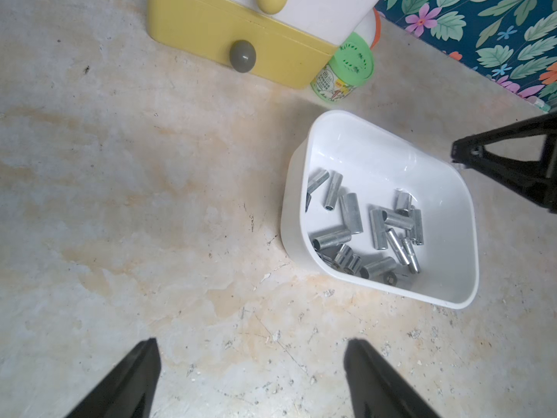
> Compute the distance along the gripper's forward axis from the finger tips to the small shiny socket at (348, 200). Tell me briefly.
About 22.6 centimeters, forward only.
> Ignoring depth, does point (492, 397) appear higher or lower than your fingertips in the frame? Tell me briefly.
In the frame, point (492, 397) appears lower than the fingertips.
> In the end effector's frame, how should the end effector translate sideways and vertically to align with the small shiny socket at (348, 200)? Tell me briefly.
Shift 11.0 centimeters right and 5.2 centimeters down.
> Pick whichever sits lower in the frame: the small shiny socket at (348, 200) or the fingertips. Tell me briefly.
The fingertips are lower in the frame.
